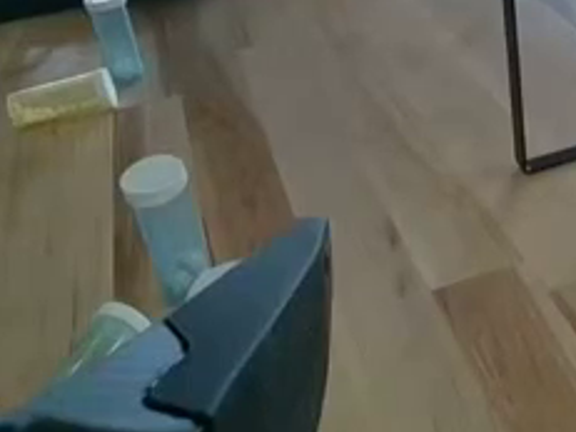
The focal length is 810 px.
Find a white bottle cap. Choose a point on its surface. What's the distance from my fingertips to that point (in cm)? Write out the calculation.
Where the fingertips would meet: pixel (487, 245), depth ≈ 10.9 cm
White bottle cap: pixel (155, 178), depth ≈ 33.2 cm
Ahead = object depth − fingertip depth = 33.2 − 10.9 = 22.3 cm
Right of the fingertips ≈ -11.5 cm
Down from the fingertips ≈ 1.1 cm
Straight-line distance = √(ahead² + right² + down²) = √(22.3² + (-11.5)² + 1.1²) = 25.1 cm
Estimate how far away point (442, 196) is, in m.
0.403
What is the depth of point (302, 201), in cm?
41.2
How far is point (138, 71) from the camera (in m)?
0.562
